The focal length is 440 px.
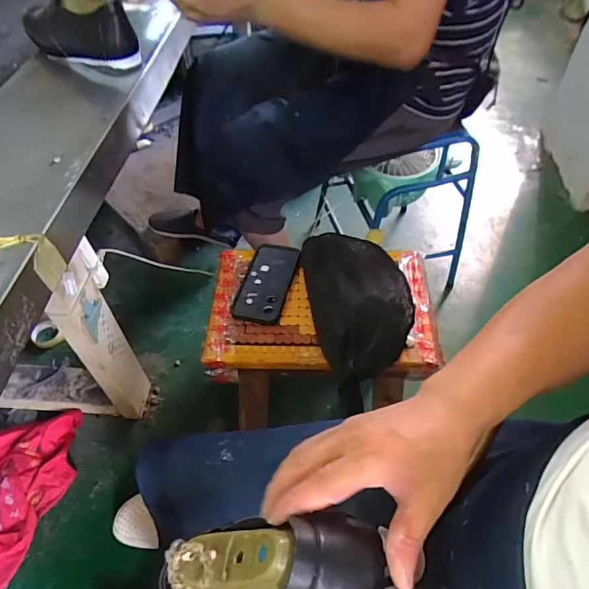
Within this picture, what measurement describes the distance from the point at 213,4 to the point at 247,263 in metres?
0.403

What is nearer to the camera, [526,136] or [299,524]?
[299,524]

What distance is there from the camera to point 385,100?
876 millimetres

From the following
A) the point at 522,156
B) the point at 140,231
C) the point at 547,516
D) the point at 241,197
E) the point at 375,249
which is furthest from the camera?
the point at 522,156

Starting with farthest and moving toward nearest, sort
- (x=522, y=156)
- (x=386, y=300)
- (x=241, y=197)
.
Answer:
(x=522, y=156) → (x=241, y=197) → (x=386, y=300)

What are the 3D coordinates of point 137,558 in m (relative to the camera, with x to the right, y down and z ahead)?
(-0.332, 0.556, 0.873)

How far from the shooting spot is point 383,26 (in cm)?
76.0

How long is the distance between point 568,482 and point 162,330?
3.786ft

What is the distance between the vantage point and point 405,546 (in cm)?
27.2

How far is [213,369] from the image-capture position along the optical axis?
2.170 feet

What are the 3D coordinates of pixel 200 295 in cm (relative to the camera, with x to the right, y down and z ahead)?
(-28.9, 0.6, 133.9)

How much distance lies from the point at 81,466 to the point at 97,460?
3.8 cm

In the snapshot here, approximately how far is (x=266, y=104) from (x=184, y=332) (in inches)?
26.02

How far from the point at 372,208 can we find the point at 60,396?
3.213 ft

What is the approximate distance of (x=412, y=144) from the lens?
966mm

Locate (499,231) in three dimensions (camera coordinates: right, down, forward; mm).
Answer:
(702, -209, 1591)

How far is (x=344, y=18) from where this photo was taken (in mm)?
731

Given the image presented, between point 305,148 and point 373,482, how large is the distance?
746mm

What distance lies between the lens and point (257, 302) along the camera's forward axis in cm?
70.7

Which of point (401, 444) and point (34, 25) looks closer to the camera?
point (401, 444)

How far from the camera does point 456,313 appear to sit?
1.313 m

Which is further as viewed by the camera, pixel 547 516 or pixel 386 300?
pixel 386 300

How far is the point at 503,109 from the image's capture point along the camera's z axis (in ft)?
7.320
